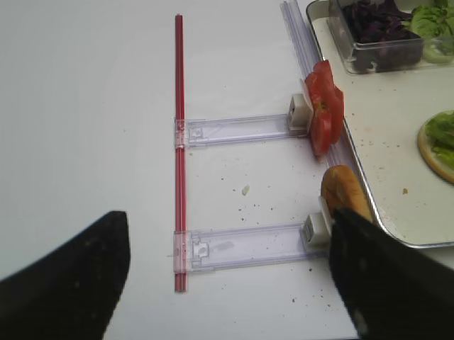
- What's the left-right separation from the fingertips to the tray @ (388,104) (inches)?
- 7.5 inches to the right
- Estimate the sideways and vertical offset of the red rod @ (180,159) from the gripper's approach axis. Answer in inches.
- 2.0 inches to the left, 2.9 inches down
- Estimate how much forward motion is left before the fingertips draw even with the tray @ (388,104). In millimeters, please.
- 300 millimeters
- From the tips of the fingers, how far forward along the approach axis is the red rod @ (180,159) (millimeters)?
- 247 millimeters
